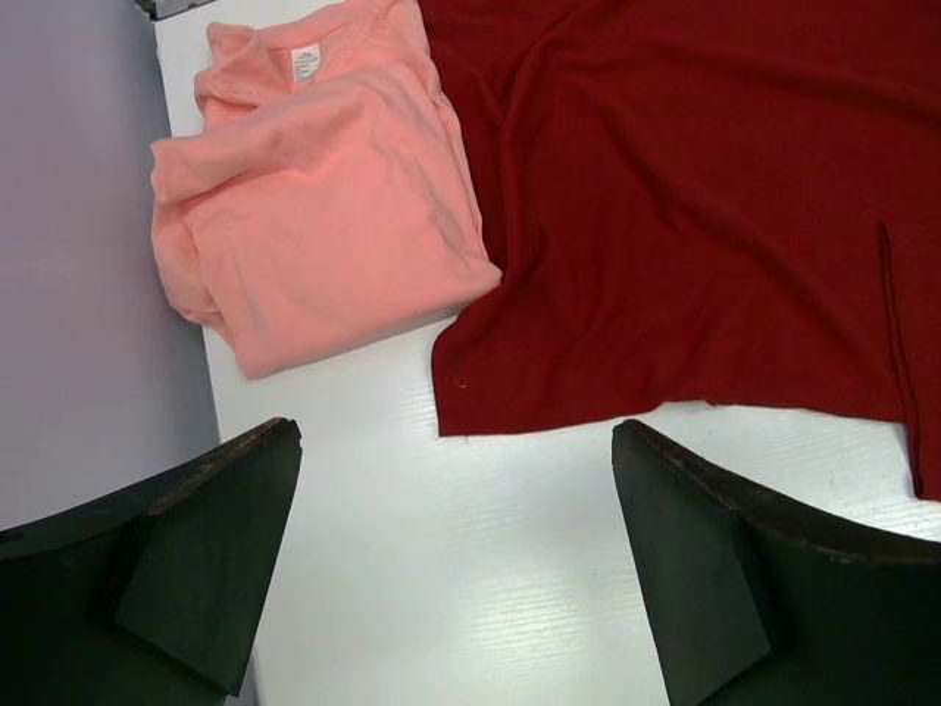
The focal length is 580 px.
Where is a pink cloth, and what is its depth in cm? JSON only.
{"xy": [318, 216], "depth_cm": 42.1}
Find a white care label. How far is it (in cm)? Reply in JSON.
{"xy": [305, 59], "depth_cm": 47.5}
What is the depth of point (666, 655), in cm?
10.6
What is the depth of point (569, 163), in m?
0.433
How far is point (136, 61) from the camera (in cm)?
51.4
